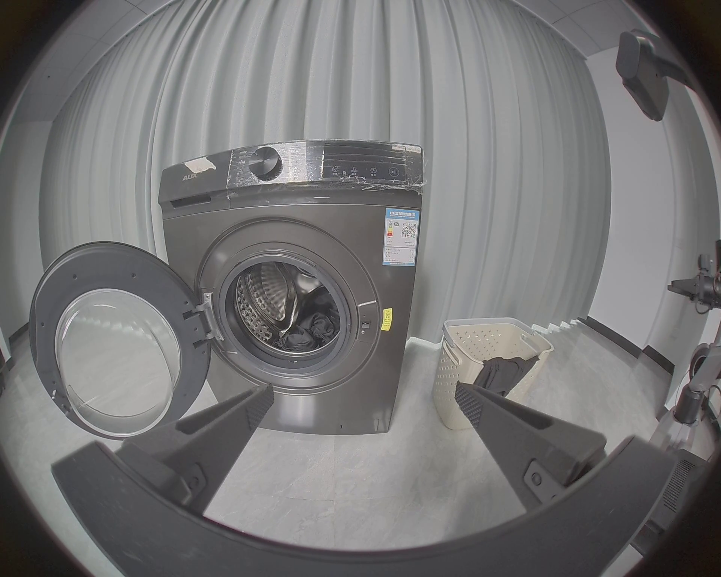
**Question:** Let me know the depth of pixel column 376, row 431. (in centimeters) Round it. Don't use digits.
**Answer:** Fifty-eight centimetres.

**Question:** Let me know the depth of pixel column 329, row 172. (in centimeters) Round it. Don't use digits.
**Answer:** Thirty-two centimetres.

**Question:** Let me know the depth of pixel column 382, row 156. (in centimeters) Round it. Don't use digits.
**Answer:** Thirty-two centimetres.

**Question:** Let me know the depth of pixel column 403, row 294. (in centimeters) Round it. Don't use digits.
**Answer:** Forty-one centimetres.

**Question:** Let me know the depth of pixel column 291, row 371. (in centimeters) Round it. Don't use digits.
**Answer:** Forty-eight centimetres.

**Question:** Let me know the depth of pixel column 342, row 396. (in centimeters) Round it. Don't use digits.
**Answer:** Fifty-one centimetres.

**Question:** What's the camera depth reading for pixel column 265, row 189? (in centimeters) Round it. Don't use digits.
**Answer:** Thirty-two centimetres.

